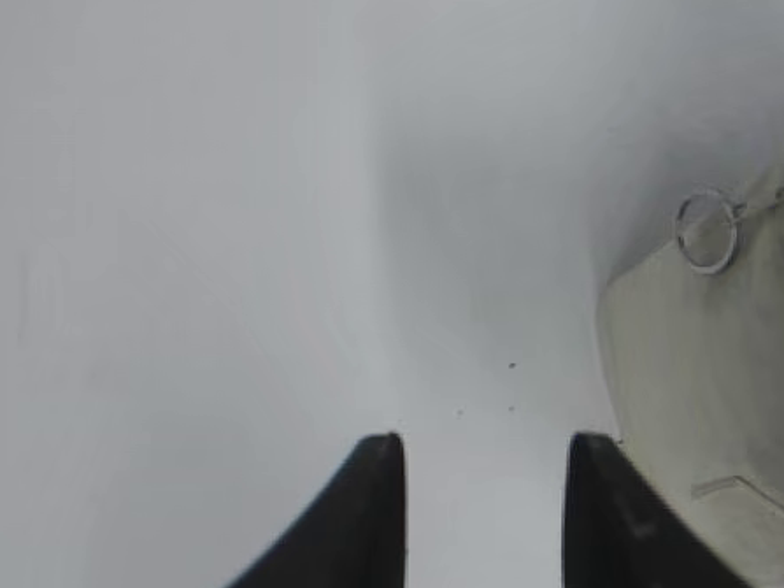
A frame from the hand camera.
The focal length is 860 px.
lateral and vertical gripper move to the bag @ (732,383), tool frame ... 0.081 meters to the right and 0.058 meters down
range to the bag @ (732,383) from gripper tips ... 0.175 meters
